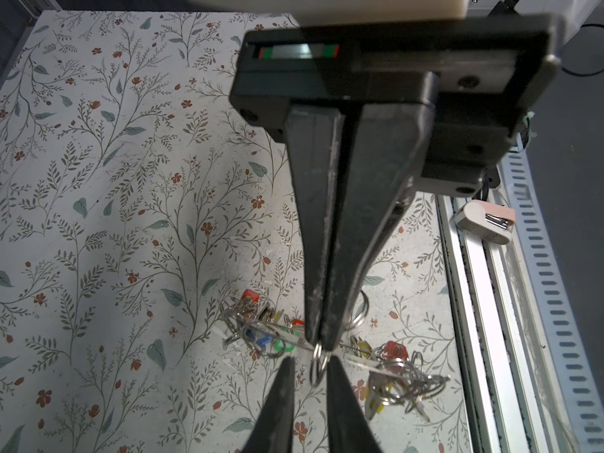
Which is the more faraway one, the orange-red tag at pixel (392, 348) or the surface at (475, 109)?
The orange-red tag at pixel (392, 348)

